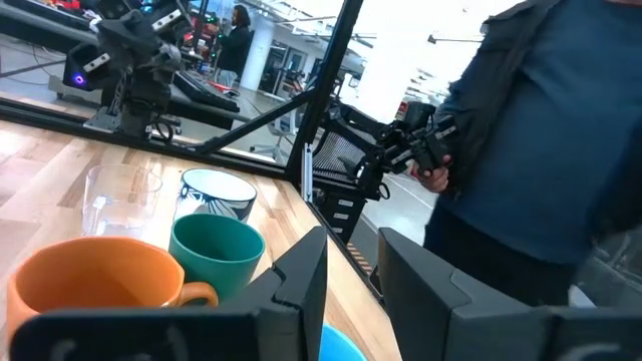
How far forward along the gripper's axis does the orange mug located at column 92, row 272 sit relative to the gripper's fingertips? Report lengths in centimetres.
10.2
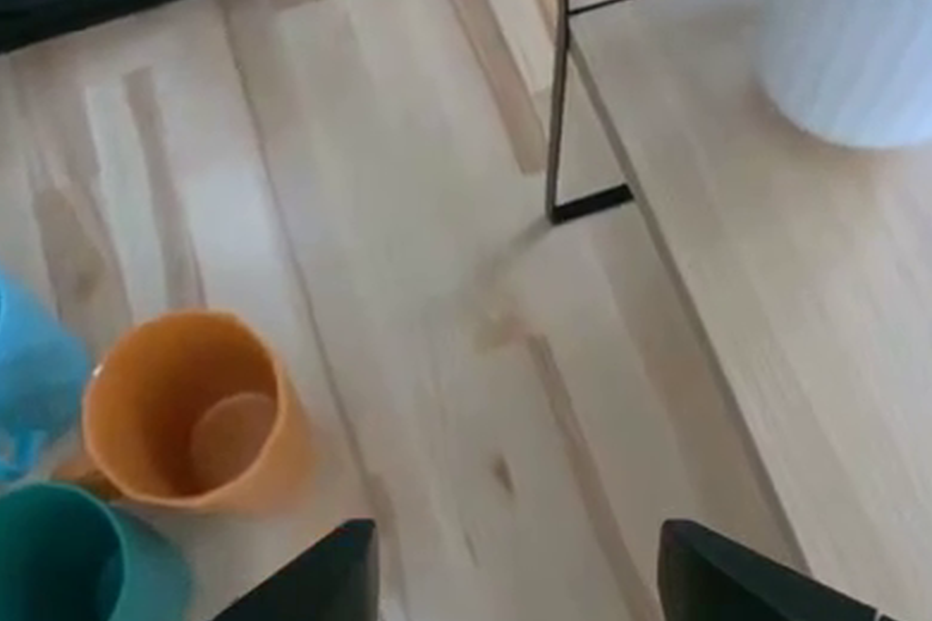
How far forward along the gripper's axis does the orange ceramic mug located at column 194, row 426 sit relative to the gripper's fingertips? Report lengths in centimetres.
29.3
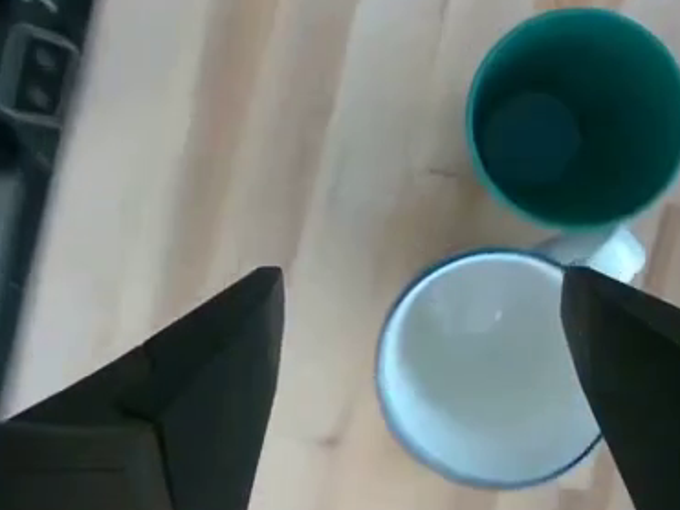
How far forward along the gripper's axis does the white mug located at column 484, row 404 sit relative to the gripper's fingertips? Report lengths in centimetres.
7.6
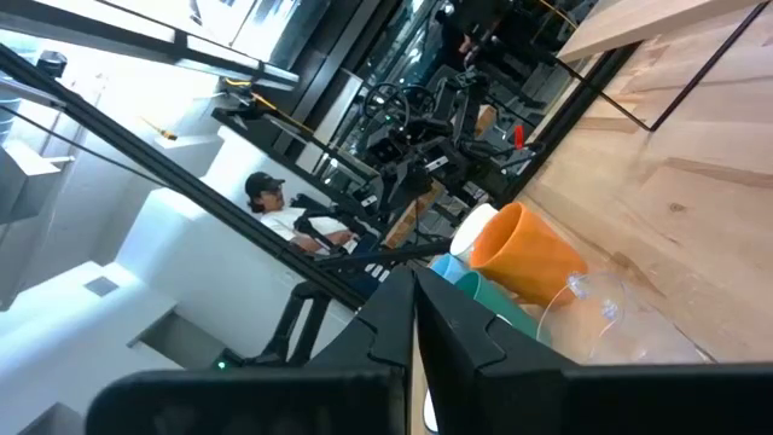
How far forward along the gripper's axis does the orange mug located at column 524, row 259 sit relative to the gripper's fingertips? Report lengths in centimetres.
25.6
